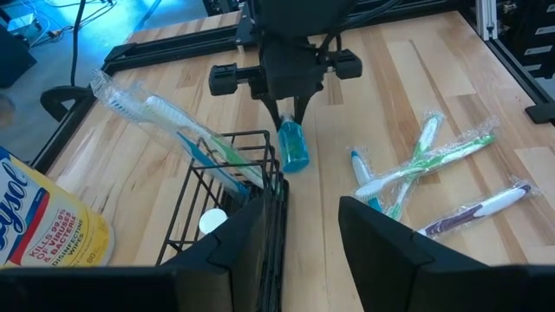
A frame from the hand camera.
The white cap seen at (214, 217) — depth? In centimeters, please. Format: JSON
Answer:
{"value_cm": 21.4}
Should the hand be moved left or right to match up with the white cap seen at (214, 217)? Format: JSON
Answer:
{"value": "left"}
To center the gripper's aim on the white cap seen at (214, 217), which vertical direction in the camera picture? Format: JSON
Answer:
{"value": "down"}
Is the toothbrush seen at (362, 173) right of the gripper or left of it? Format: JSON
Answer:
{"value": "right"}
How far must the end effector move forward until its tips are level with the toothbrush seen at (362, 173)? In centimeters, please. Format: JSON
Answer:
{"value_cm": 20.2}
